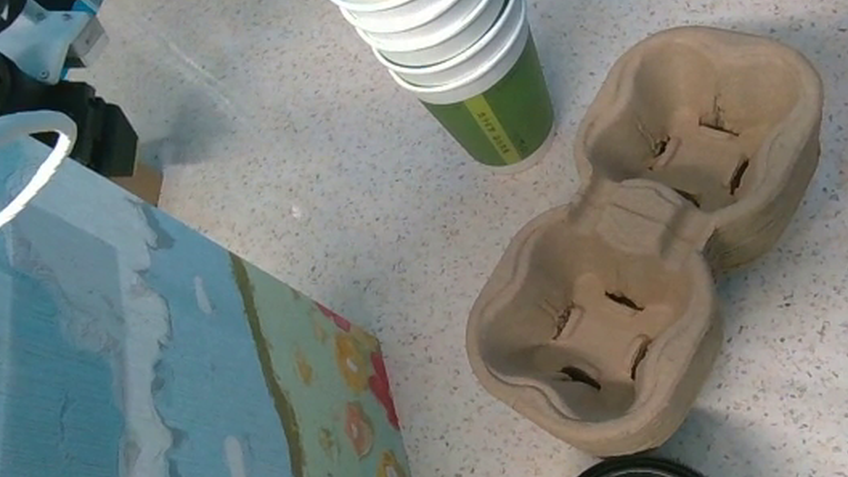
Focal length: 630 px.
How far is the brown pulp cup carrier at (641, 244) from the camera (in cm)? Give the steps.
Actual size ≈ 21.3 cm
Edges: (544, 428), (752, 35)
Apparent size = sqrt((752 - 544)^2 + (428 - 35)^2) = 445 px
Depth = focal length * actual size / apparent size = 630 * 21.3 / 445 = 30.2 cm
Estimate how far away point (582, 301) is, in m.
0.333
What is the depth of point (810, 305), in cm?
33.8
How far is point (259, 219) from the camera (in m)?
0.523
